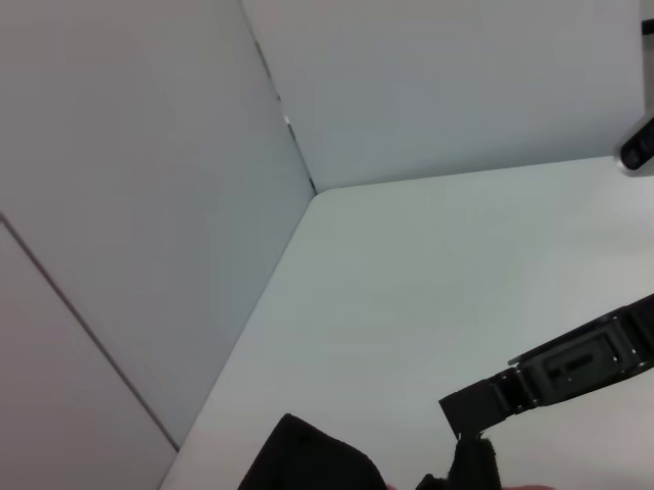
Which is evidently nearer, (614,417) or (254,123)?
(614,417)

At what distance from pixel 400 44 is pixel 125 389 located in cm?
45.9

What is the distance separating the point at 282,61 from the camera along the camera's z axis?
2.429ft

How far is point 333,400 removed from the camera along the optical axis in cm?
53.4

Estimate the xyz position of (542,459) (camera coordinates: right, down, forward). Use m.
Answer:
(0.152, 0.145, 0.430)

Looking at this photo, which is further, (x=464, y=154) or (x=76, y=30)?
(x=464, y=154)

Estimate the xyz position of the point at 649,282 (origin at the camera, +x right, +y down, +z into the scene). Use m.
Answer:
(0.273, 0.028, 0.522)

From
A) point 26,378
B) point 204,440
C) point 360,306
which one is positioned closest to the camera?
point 26,378

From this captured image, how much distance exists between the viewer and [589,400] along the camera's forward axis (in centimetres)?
45.5

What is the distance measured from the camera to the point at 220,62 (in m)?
0.658

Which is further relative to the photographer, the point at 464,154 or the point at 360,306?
the point at 464,154

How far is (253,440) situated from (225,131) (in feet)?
1.037

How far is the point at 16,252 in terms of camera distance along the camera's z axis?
41.5 centimetres

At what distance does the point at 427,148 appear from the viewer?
760 millimetres

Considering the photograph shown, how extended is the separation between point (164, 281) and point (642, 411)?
385mm

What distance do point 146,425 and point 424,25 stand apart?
48.7cm

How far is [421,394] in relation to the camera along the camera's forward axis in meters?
0.507

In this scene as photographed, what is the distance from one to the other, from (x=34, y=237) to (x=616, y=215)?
19.97 inches

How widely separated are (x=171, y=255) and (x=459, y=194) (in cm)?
34.0

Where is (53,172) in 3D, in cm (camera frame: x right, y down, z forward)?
(-19.0, -5.4, 44.7)

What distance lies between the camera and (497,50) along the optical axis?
667 mm

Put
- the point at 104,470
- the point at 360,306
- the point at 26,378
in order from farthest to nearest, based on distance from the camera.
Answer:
the point at 360,306 > the point at 104,470 > the point at 26,378

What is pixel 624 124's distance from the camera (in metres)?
0.678
